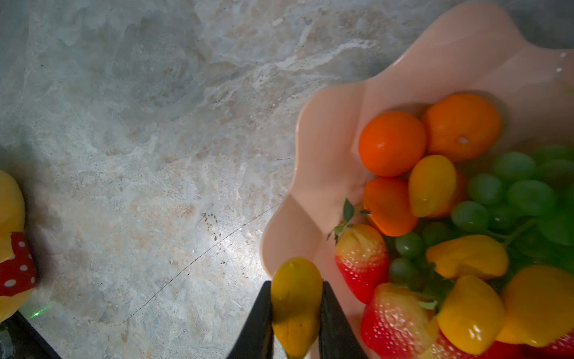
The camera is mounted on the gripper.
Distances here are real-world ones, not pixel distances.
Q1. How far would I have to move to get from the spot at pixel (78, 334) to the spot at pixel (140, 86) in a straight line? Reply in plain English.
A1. Best guess: 31.9 cm.

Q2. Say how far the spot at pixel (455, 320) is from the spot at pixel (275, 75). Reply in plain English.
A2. ~22.0 cm

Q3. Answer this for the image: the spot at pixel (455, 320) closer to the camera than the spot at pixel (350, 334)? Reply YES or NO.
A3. NO

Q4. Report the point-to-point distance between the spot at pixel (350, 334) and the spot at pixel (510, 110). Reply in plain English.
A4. Around 16.5 cm, point to point.

